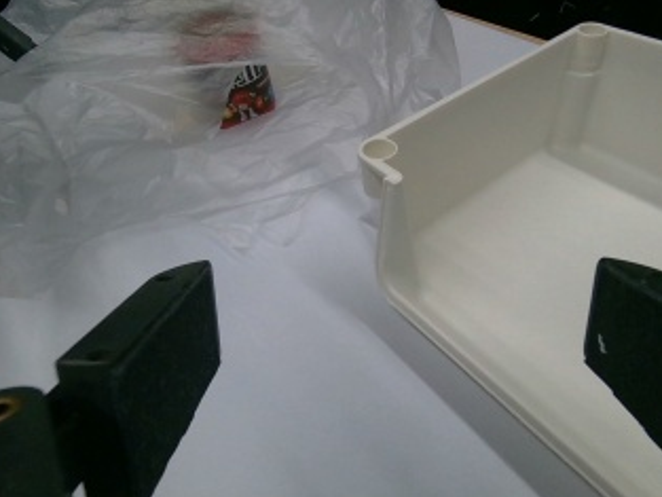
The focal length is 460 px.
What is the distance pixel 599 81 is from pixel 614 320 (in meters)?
0.270

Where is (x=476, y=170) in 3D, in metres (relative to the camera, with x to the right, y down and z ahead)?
(0.094, -0.050, 0.288)

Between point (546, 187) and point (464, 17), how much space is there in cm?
29.7

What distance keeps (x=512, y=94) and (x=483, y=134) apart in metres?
0.030

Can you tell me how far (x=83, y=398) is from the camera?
64mm

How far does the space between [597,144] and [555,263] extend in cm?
11.2

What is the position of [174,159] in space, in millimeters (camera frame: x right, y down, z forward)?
(-123, -70, 372)

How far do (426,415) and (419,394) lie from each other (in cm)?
1.1

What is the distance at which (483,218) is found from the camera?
11.33 inches

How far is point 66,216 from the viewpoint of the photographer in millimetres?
340

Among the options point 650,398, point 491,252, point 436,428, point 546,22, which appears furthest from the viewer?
point 546,22

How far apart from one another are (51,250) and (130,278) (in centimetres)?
7.0

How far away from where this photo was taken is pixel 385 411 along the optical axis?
0.213 meters

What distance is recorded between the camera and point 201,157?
37.0 centimetres

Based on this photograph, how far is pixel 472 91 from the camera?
0.249 meters

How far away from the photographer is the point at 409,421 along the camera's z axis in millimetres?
208

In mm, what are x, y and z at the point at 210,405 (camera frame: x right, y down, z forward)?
(-58, 76, 228)

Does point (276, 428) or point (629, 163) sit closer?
point (276, 428)

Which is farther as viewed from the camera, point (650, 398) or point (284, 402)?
point (284, 402)

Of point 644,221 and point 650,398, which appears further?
point 644,221

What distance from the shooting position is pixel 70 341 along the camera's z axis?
26.5 cm

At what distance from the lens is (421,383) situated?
0.721 ft

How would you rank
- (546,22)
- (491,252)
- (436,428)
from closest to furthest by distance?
1. (436,428)
2. (491,252)
3. (546,22)
